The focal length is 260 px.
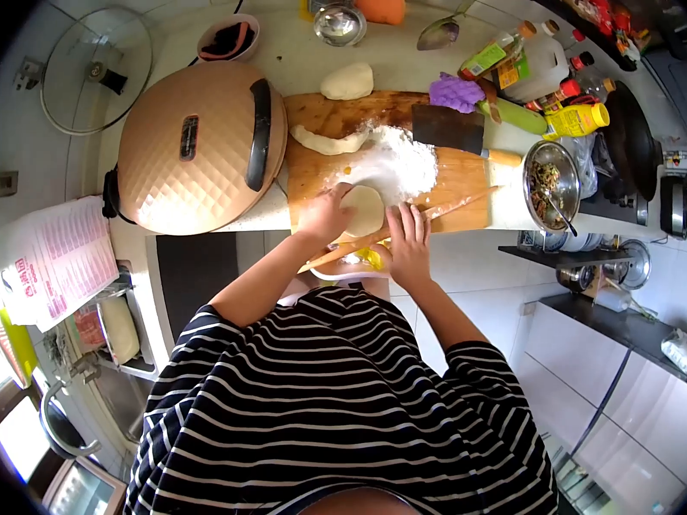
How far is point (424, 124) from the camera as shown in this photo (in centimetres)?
44.6

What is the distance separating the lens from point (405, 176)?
47.8cm

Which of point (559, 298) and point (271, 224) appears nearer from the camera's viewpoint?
point (271, 224)

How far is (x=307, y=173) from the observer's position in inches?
18.46

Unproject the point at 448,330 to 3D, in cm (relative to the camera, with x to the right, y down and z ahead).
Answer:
(16.7, 11.8, 38.7)

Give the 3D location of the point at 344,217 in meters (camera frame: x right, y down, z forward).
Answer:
(0.002, -0.067, 0.443)

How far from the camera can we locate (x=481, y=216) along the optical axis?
511 millimetres

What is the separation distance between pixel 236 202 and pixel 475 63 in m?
0.53

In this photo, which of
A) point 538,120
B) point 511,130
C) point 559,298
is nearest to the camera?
point 538,120

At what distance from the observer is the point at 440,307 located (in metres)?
0.41

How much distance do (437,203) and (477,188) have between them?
102mm

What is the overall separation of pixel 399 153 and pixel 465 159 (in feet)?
0.48

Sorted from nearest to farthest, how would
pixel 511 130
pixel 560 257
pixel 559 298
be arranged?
pixel 511 130 < pixel 560 257 < pixel 559 298

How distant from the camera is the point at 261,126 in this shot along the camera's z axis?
0.33m

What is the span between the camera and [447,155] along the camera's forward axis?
47.1 centimetres

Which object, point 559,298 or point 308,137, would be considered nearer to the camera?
point 308,137

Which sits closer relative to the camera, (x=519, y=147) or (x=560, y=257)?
(x=519, y=147)

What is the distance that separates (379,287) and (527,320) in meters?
1.35

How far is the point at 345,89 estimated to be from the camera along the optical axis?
1.299 feet

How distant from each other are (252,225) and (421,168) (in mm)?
349

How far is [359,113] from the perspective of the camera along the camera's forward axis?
1.467ft

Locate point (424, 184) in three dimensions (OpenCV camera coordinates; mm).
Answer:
(158, -143, 484)

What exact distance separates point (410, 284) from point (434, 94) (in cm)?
37.8
